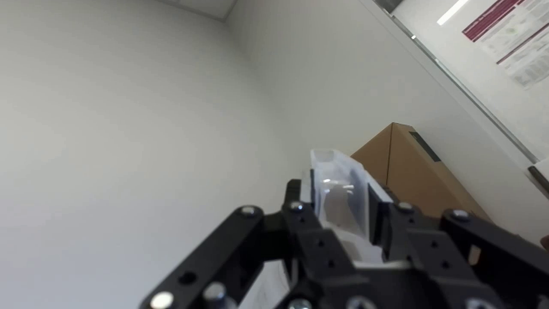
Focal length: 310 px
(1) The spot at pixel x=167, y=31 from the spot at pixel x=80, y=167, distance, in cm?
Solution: 76.2 cm
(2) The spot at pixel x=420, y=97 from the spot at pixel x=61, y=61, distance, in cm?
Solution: 101.7 cm
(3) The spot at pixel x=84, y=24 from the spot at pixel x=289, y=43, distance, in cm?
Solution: 74.5 cm
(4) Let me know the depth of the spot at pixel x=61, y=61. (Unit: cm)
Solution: 77.8 cm
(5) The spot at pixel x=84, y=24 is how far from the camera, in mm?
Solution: 930 mm
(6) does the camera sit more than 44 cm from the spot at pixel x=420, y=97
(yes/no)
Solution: yes
